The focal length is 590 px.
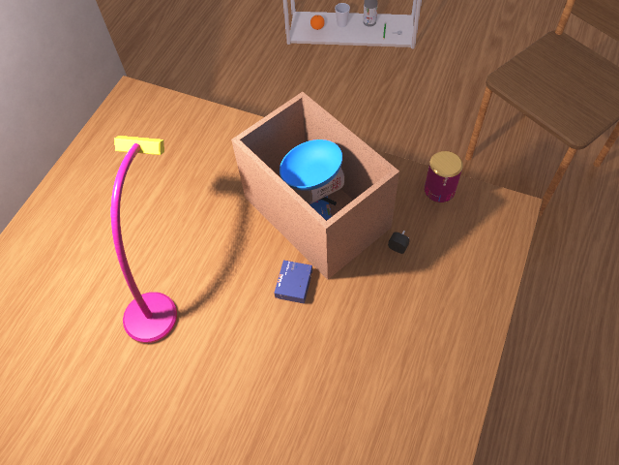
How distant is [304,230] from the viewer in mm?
1246

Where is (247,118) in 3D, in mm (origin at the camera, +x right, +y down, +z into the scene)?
(-166, -302, 1580)

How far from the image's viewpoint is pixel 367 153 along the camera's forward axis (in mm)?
1236

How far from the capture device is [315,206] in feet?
4.560

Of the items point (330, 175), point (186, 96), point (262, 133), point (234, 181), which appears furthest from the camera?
point (186, 96)

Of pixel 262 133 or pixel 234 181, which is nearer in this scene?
pixel 262 133

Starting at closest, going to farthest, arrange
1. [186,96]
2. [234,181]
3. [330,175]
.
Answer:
[330,175] < [234,181] < [186,96]

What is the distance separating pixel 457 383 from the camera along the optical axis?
47.15 inches

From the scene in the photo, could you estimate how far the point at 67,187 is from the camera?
1488 millimetres

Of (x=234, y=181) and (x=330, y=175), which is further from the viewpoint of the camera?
(x=234, y=181)

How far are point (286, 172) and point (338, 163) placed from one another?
4.48 inches

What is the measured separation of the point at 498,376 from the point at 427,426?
3.395ft

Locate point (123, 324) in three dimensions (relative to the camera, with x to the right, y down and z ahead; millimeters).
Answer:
(-400, 196, 1279)

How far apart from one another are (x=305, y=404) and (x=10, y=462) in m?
0.582

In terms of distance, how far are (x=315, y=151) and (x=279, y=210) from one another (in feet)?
0.503

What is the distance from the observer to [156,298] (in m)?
1.301

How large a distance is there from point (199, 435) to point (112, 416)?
18.4cm

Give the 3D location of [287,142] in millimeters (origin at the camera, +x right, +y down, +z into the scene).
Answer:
(-51, -210, 1395)

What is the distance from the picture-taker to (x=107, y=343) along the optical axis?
127.2 centimetres

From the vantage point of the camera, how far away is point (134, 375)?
4.046 feet

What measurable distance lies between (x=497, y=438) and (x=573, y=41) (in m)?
1.492

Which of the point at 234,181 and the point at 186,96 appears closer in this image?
the point at 234,181

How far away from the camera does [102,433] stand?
3.857 ft
